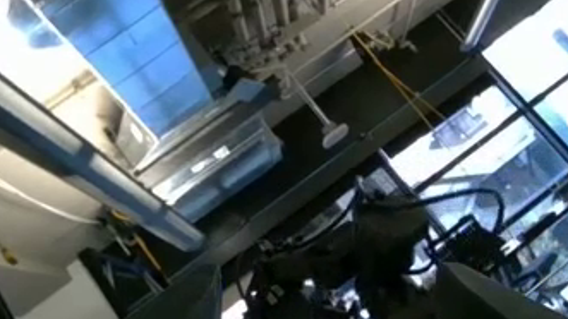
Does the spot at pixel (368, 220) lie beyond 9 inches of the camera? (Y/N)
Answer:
Y
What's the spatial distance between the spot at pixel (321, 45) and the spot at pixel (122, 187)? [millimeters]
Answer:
about 1985 millimeters
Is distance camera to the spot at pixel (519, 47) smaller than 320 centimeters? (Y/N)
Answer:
N
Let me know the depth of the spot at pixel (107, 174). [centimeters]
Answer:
about 302.8 centimeters
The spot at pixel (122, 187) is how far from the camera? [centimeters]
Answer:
about 328.0 centimeters
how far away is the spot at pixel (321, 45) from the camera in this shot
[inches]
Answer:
about 174.5 inches
